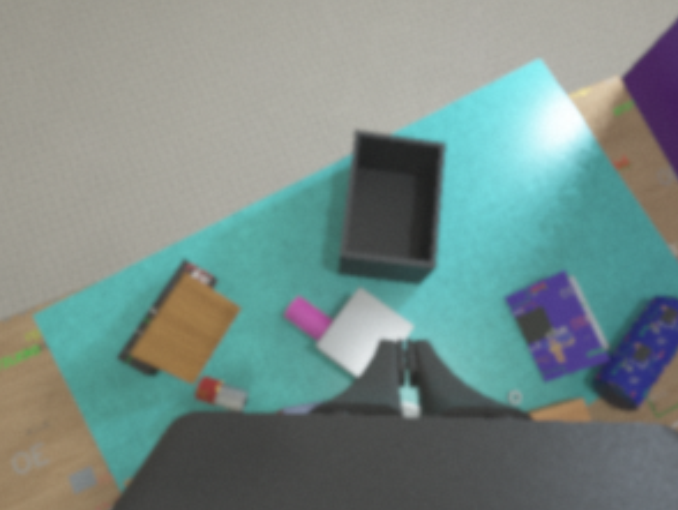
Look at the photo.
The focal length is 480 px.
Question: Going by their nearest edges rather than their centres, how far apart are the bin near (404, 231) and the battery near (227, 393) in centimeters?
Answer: 16.0 cm

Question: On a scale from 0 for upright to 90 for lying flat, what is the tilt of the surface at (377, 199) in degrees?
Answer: 90 degrees

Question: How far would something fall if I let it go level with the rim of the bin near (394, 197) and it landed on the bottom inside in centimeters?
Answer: 7.4 cm

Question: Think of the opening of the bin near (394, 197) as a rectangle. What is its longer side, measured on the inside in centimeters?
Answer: 12.7 cm

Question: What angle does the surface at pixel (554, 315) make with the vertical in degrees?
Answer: 52 degrees

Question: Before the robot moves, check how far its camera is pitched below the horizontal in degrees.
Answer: 74 degrees

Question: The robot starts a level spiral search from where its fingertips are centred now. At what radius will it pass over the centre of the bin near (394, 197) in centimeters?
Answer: 18.4 cm

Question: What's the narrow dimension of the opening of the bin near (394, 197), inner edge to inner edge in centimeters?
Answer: 8.7 cm

